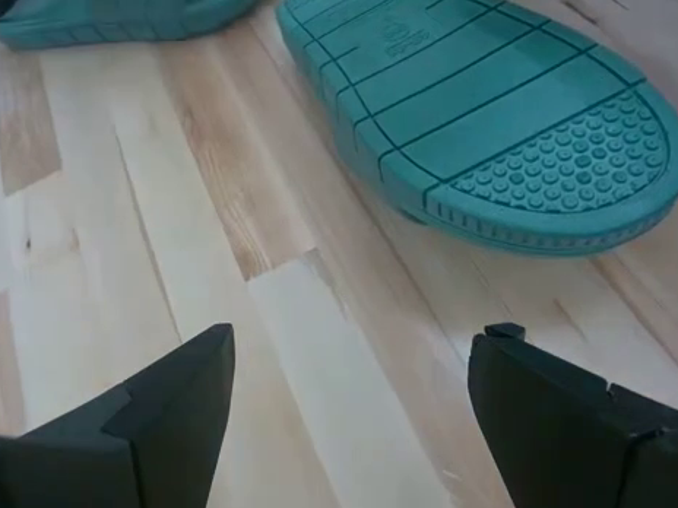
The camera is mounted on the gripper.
distance from camera to the upturned teal sole located at (493, 117):
193 mm.
the point at (458, 60) camera depth:
215 mm.
range the upturned teal sole located at (493, 117) to the point at (219, 120):
189 mm.
camera depth of the point at (395, 189):
198 mm.
point-to-point distance the point at (358, 460)–the point at (317, 307):
76 mm.
